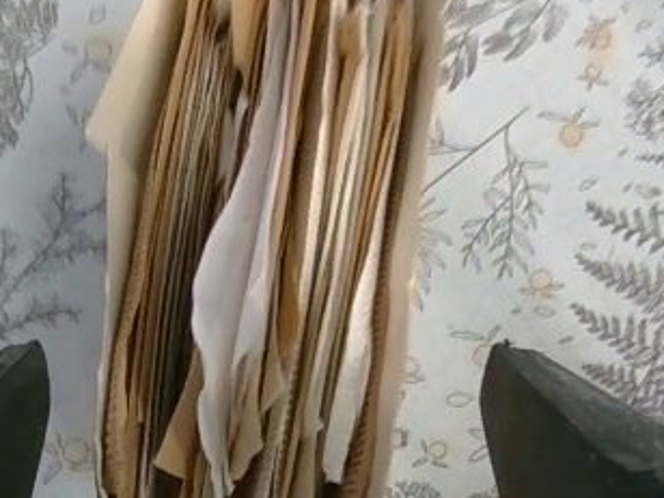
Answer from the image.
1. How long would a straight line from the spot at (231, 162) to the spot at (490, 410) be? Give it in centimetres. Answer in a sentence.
It comes to 7.0 centimeters.
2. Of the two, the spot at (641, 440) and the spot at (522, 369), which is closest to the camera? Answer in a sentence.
I'd say the spot at (641, 440).
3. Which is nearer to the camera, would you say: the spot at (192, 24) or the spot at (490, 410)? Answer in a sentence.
It's the spot at (490, 410).
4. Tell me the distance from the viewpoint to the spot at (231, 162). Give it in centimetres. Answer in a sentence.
I'd say 18.1 centimeters.
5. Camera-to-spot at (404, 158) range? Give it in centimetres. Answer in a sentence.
I'd say 19.1 centimeters.
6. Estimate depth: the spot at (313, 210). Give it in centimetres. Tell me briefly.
Somewhere near 17.6 centimeters.
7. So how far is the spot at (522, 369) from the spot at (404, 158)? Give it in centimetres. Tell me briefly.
Around 7.1 centimeters, point to point.
